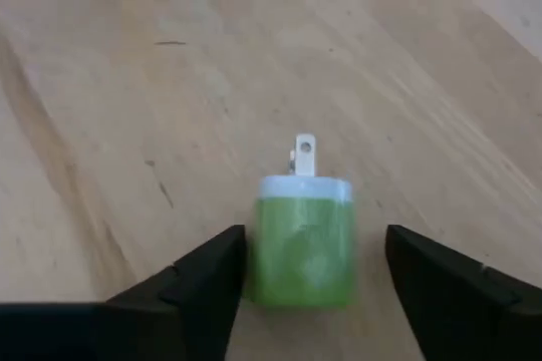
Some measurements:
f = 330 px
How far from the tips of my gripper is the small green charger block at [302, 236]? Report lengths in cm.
I estimate 2.1 centimeters.
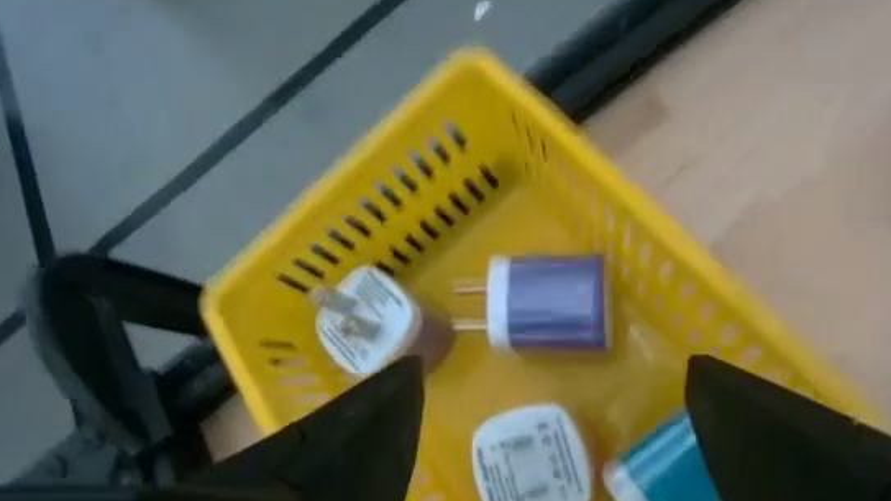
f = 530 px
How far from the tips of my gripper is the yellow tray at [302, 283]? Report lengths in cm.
I estimate 9.1 centimeters.
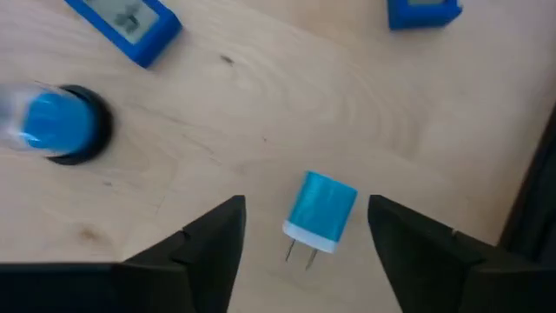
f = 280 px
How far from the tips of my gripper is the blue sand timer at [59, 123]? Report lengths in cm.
I estimate 13.4 centimeters.
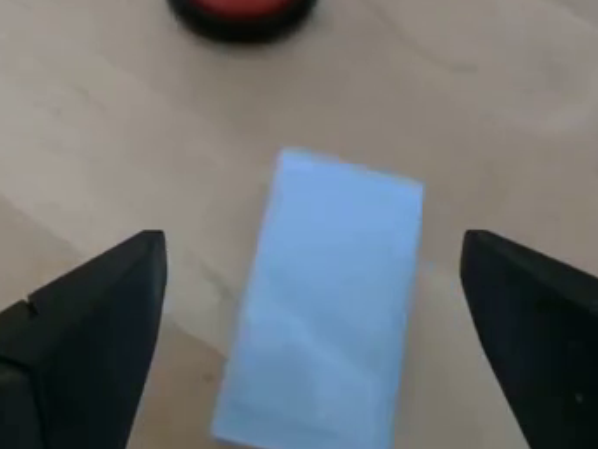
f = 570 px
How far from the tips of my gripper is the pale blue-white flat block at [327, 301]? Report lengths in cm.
I estimate 1.7 centimeters.
